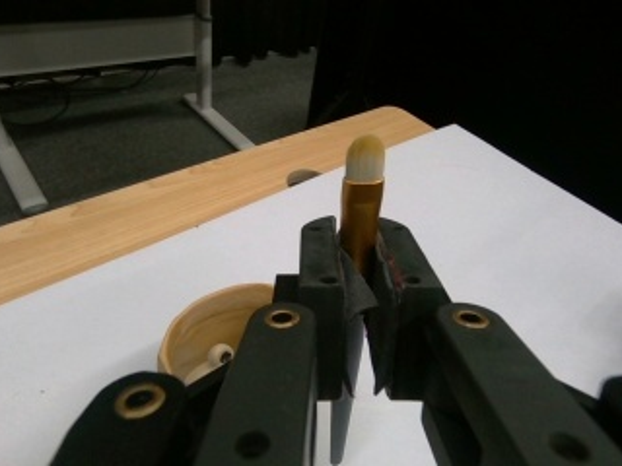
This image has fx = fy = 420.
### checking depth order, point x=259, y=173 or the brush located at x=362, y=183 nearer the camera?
brush located at x=362, y=183

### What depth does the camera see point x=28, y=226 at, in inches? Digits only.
13.8

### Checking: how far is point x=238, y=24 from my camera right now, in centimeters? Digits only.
202.6

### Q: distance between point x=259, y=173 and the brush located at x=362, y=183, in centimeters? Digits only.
37.0

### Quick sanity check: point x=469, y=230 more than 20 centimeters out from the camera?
yep

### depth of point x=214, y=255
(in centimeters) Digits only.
33.6

